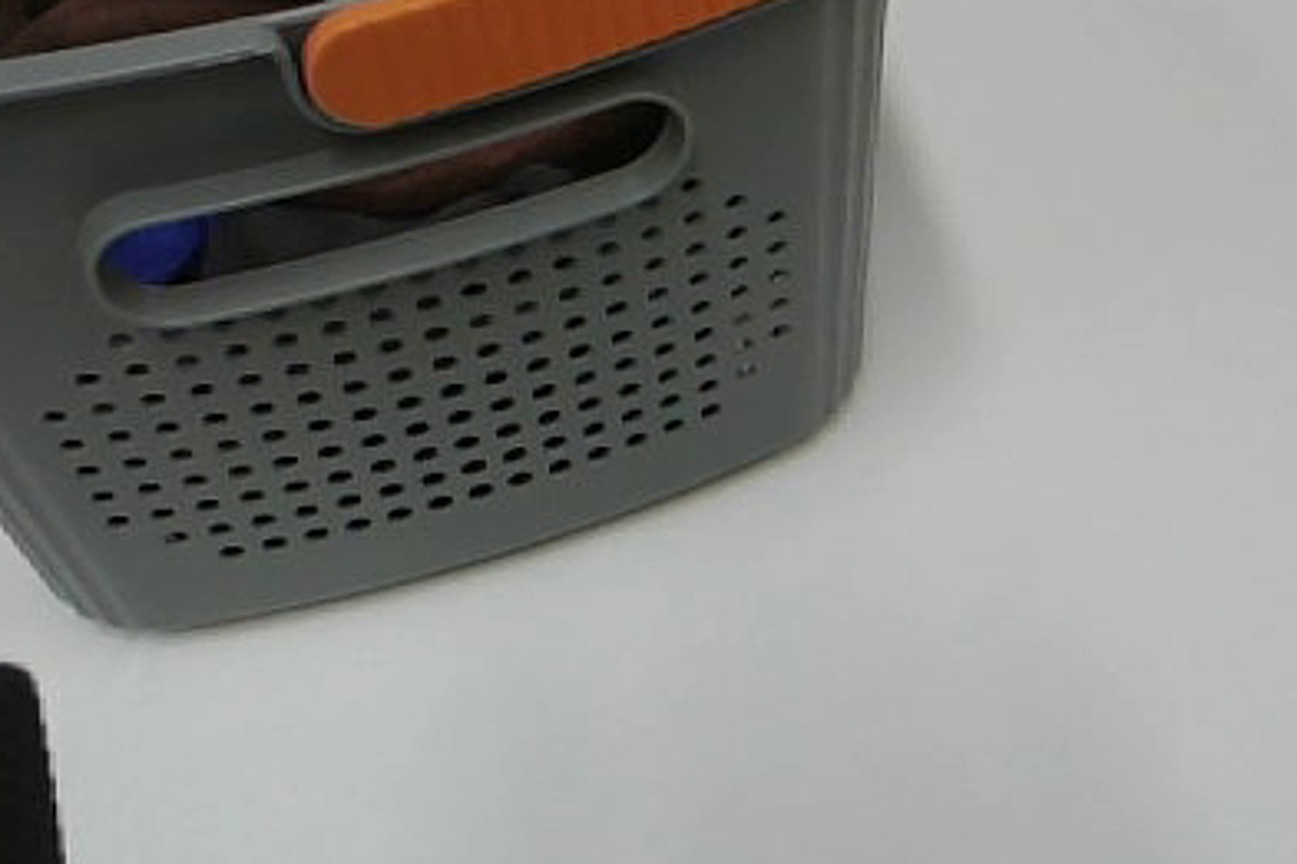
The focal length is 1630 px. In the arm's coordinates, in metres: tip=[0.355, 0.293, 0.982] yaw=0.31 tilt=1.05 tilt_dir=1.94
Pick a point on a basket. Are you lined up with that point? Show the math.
Basket: pixel (398, 322)
Where the gripper would land if lowered vertically: below the image
Error right in the image ≈ -0.073 m
Error up in the image ≈ 0.173 m
Image right, in the arm's axes = (cos(yaw), sin(yaw)) = (cos(0.31), sin(0.31)) = (0.952, 0.305)
Image up, in the arm's axes = (-sin(yaw), cos(yaw)) = (-0.305, 0.952)
Move = error right * image right + error up * image up = -0.073 * (0.952, 0.305) + 0.173 * (-0.305, 0.952) = (-0.122, 0.142) m
Goal = tip + move = (0.355, 0.293) + (-0.122, 0.142) = (0.233, 0.435) m
Distance to move = sqrt((-0.122)^2 + 0.142^2) = 0.187 m
Lined up (within 0.02 m)? 0.187 >= 0.02, so no
